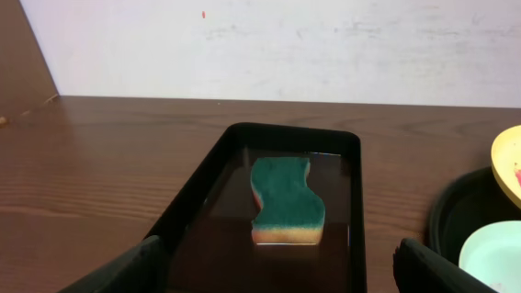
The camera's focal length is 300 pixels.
Which lateral direction decreases the gripper's distance from the rectangular black tray near (235,275)?
left

For the gripper to reach the rectangular black tray near (235,275), is the correct image-space direction down or up?
down

If the green scouring sponge near (288,223) is your reference, is the rectangular black tray near (235,275) up or down in this image?
down

Would going 50 mm forward take the gripper's fingertips beyond the rectangular black tray near (235,275)? Answer yes or no.
no

